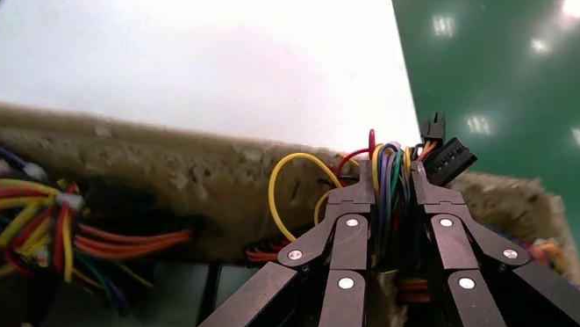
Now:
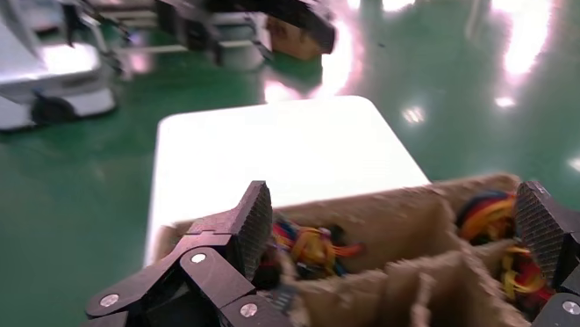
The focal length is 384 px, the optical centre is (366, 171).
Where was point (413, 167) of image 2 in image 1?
[403, 91]
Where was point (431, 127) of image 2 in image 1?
[454, 46]
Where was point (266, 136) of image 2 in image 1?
out of view
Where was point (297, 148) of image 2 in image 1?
[254, 8]
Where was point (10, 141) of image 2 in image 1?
out of view
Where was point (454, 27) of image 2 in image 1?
out of view
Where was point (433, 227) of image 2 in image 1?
hidden
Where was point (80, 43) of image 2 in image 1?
out of view
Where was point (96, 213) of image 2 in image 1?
hidden
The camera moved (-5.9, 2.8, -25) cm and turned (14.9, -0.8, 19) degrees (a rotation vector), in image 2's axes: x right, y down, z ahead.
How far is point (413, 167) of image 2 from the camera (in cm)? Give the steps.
In image 1: (403, 91)
Lens distortion: small
With the camera's turn undone = (403, 91) rotated by (-14.9, 0.8, -19) degrees = (396, 182)
Shift in x = 396 - 413 = -17 px
Pixels from centre = 396 - 366 = 30 px
Depth = (focal length · move right - pixels from centre · move ahead) / shift = (384 · (-5.9) - 30 · (-25)) / (-17) = (-2265.6 - (-750)) / (-17) = -1515.6 / (-17) = 89.2 cm
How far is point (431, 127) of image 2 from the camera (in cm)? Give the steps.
In image 1: (454, 46)
Lens distortion: small
With the camera's turn undone = (454, 46) rotated by (-14.9, 0.8, -19) degrees = (427, 127)
Shift in x = 427 - 431 = -4 px, too small to triangulate
Depth by eye ≈ 223.9 cm
